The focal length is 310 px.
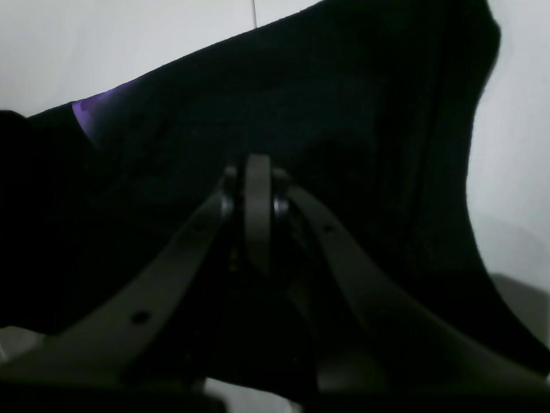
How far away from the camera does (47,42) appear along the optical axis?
269 millimetres

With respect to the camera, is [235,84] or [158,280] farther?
[235,84]

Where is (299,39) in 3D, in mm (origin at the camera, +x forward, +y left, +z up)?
(168, -13, 89)

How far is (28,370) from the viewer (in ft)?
0.148

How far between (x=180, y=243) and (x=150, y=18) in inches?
8.14

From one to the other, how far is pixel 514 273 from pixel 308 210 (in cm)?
10.4

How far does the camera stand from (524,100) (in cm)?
13.1

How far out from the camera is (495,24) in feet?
0.439

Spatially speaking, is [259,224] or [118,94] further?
[118,94]

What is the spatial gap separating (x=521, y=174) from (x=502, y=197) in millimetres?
11

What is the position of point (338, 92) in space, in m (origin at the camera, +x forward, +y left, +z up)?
(0.161, -0.032, 0.058)

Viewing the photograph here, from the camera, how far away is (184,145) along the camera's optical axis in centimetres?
19.1

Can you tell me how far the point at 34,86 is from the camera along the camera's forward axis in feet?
0.915

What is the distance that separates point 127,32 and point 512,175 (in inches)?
10.00

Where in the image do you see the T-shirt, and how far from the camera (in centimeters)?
[296,86], 17.1 centimeters

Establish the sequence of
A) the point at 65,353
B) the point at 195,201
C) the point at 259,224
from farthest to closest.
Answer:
the point at 195,201
the point at 259,224
the point at 65,353

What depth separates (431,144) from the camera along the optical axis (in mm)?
144

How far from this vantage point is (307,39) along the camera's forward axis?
0.547 ft
